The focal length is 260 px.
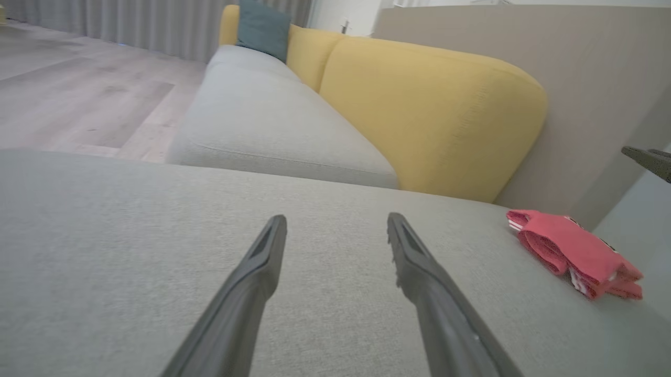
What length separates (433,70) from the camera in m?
0.71

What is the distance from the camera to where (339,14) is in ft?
7.27

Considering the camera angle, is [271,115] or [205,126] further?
[271,115]

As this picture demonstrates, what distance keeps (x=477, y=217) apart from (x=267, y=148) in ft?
1.48

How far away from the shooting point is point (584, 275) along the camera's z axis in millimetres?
348

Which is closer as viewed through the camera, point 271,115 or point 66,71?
point 271,115

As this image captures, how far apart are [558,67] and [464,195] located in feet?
1.45

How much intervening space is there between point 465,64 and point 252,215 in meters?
0.66

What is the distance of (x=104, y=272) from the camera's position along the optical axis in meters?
0.18

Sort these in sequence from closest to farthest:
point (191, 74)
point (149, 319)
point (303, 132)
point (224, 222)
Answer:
point (149, 319) < point (224, 222) < point (303, 132) < point (191, 74)

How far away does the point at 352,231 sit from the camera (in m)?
0.31

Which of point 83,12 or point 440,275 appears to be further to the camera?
point 83,12

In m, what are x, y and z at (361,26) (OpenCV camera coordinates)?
(0.188, -1.248, 1.817)

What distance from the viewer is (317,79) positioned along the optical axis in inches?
62.33

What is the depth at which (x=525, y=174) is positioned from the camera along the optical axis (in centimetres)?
75.3

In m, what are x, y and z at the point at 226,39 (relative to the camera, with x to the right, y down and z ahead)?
(-1.002, -1.483, 2.309)

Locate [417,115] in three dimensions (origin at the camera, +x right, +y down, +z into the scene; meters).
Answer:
(0.236, -0.243, 0.737)

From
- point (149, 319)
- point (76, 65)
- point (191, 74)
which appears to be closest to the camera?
point (149, 319)

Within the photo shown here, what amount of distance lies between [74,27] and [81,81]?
1.94 meters

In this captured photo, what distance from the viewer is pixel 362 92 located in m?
1.05

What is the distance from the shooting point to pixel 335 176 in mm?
616

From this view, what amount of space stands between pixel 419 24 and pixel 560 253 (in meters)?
1.30

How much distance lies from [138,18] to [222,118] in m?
3.27
